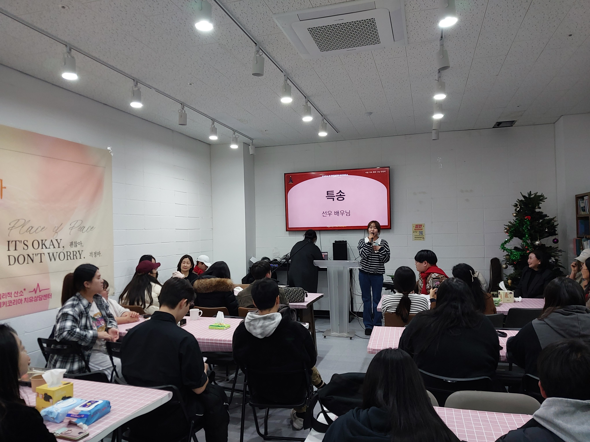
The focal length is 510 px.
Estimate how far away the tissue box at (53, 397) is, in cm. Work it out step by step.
Edges: (35, 400), (72, 383)
Real span ≈ 19.8 cm
Apparent span = √((72 − 35)² + (400 − 383)²) = 41 px
Distance from the camera = focal length × real span / apparent span = 510 × 19.8 / 41 = 246.3 cm
